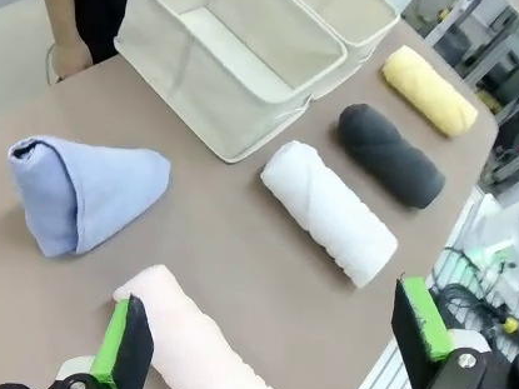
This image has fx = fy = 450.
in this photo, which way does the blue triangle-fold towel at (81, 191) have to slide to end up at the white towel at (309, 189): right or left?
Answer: right
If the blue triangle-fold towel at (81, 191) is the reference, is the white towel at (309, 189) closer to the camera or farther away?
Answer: farther
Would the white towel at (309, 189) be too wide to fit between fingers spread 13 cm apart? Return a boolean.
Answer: false
